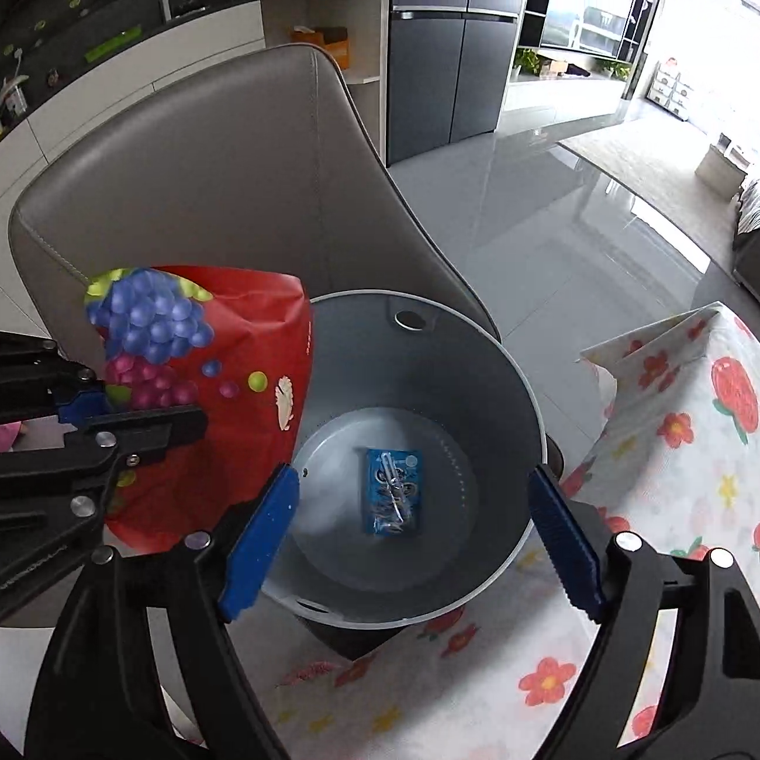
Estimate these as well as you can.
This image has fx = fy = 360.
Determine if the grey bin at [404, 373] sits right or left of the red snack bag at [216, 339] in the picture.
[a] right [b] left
a
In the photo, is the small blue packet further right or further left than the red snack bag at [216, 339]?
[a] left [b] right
b
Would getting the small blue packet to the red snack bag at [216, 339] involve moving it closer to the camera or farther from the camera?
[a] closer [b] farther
a
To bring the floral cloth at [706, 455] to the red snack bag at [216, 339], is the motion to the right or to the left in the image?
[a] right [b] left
b
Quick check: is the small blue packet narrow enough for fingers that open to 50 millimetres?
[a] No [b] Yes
a
